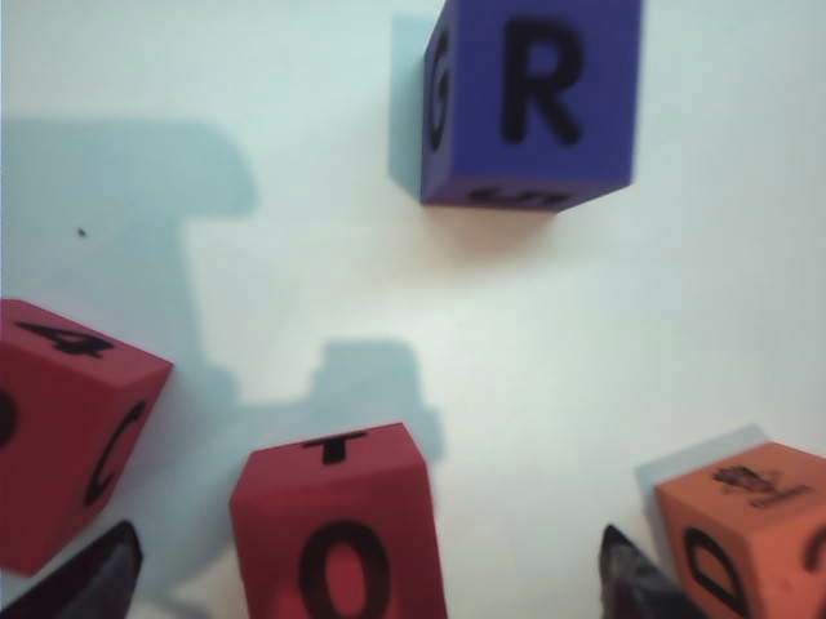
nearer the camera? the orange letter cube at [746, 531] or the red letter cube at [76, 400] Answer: the red letter cube
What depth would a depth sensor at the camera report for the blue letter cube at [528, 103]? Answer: 151mm
